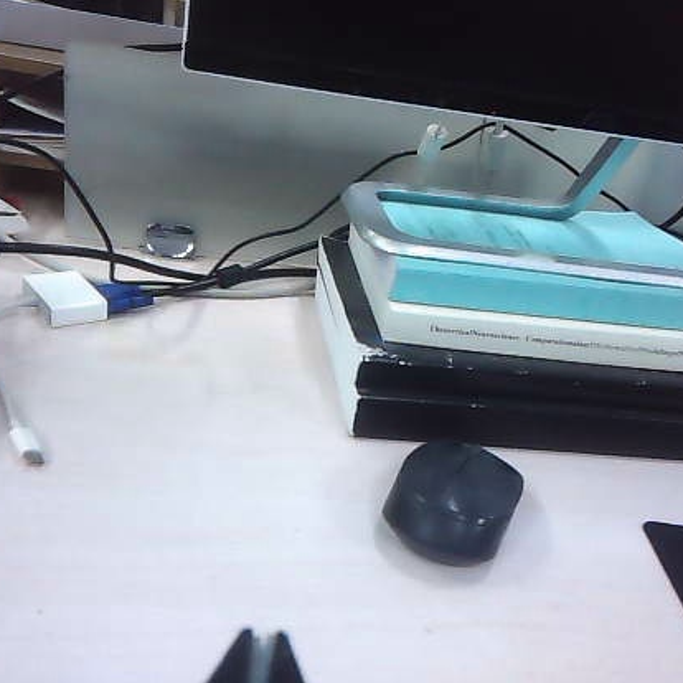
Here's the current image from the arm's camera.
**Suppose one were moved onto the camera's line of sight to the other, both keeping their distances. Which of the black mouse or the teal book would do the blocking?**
the black mouse

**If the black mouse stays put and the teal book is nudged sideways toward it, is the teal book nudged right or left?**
left

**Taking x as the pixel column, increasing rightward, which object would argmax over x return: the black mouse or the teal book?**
the teal book

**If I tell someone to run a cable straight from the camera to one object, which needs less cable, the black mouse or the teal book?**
the black mouse

